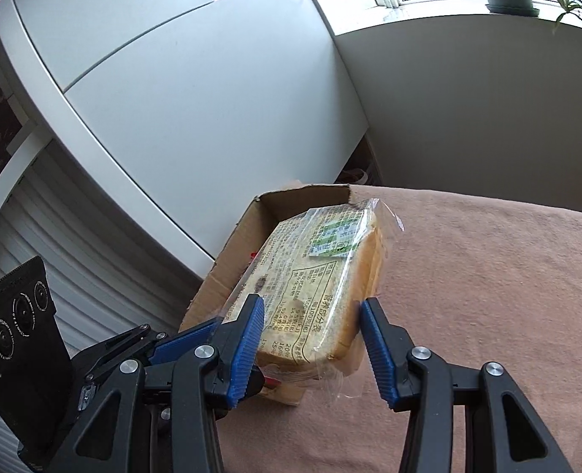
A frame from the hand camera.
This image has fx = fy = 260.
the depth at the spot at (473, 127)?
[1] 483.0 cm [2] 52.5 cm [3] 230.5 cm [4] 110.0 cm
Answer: [2] 52.5 cm
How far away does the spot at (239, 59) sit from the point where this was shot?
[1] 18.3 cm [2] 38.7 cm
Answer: [2] 38.7 cm
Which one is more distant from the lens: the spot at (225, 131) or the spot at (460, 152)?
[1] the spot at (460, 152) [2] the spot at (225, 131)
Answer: [1] the spot at (460, 152)
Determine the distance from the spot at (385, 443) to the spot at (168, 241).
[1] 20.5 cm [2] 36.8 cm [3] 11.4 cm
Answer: [2] 36.8 cm
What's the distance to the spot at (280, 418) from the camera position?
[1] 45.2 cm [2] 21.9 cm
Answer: [2] 21.9 cm
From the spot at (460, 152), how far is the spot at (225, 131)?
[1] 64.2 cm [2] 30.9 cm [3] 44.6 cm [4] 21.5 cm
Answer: [1] 64.2 cm
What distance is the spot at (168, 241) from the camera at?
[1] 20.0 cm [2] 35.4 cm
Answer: [2] 35.4 cm
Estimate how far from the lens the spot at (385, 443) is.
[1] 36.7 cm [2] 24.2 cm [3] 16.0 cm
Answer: [3] 16.0 cm
